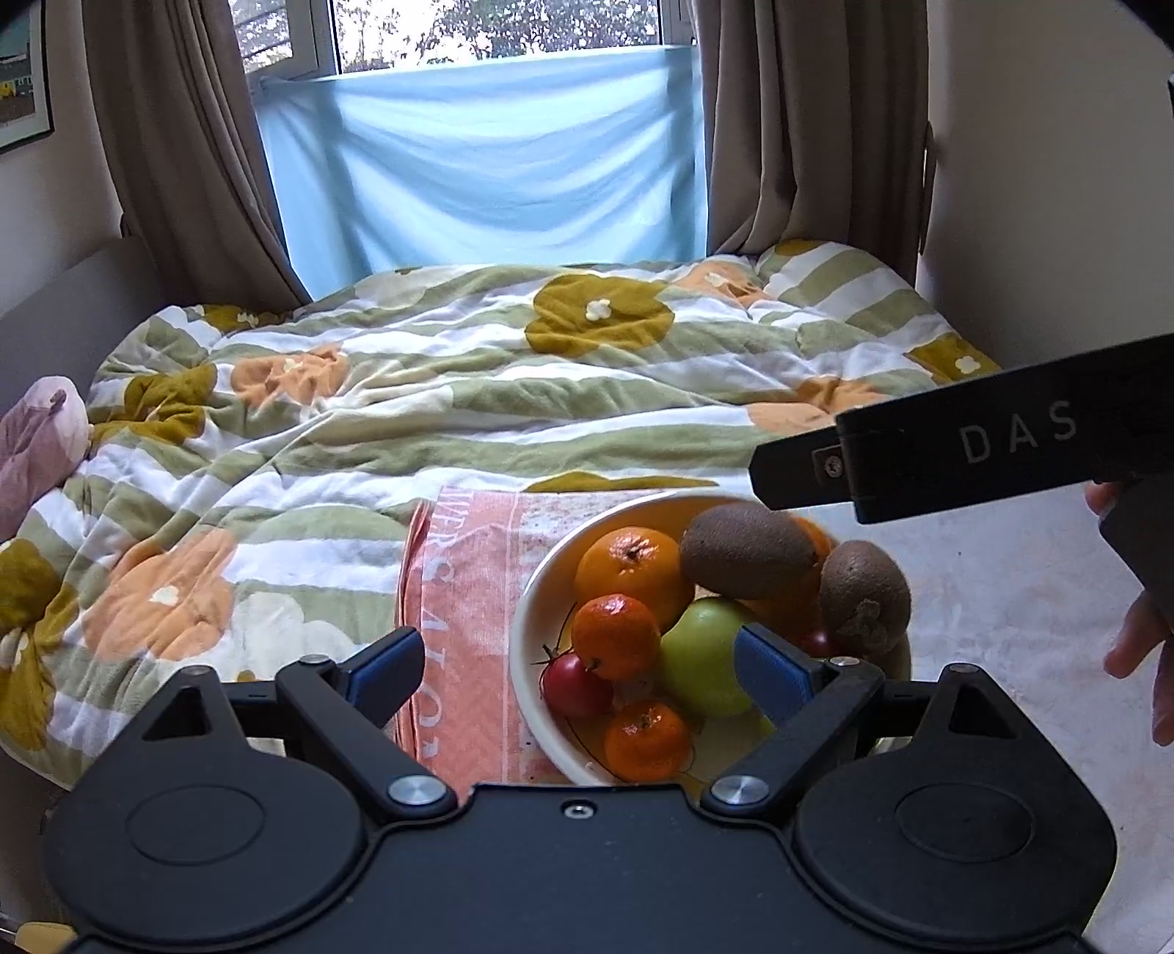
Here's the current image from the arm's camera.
With respect to the green apple seen at (698, 660), the pink towel seen at (461, 587) is positioned to the left in the frame.
Shifting the small red fruit seen at (577, 682) onto where the green apple seen at (698, 660) is means going, along the camera's axes, 2.0 inches right, 0.5 inches up and 0.5 inches back.
The large orange seen at (634, 573) is offset from the pink towel seen at (461, 587), in the camera's directions, by 3.8 inches right, 0.7 inches up and 2.6 inches back.
